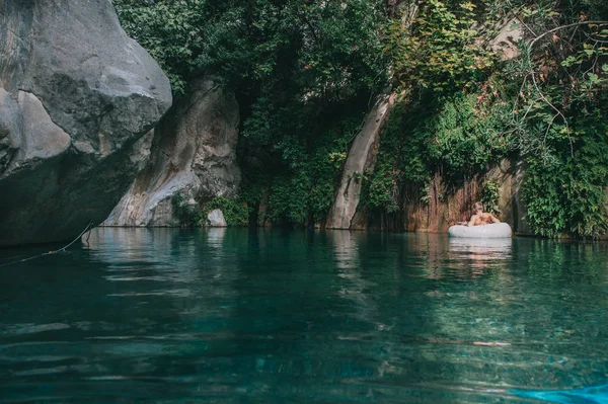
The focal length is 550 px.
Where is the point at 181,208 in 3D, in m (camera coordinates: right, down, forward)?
(-5.70, 0.28, 25.45)

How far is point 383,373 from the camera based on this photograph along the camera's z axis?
2453 millimetres

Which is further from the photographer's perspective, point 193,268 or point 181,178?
point 181,178

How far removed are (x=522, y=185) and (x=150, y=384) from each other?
15690mm

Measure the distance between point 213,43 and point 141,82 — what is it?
48.1 ft

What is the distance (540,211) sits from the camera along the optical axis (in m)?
15.2

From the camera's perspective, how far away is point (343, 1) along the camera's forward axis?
69.5 ft

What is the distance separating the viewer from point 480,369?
2518mm

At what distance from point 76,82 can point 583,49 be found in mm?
14021

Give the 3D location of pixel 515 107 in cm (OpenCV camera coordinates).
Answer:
(613, -274, 1583)

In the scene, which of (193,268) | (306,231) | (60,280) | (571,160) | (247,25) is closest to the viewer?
(60,280)

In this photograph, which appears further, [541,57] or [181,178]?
[181,178]

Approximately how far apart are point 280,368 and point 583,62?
16.7 metres

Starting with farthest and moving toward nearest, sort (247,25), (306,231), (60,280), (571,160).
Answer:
(247,25), (306,231), (571,160), (60,280)

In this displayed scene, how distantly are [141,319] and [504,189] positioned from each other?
1555 centimetres

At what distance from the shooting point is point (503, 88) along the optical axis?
18016 mm

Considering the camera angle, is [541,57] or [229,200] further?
[229,200]

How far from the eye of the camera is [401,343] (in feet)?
9.78

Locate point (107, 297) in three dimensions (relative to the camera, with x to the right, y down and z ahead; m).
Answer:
(-1.62, 0.79, 4.50)

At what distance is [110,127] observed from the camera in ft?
31.7

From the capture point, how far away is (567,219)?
14578 millimetres

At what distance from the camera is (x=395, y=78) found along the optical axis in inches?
846

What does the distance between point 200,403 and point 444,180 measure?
1774cm
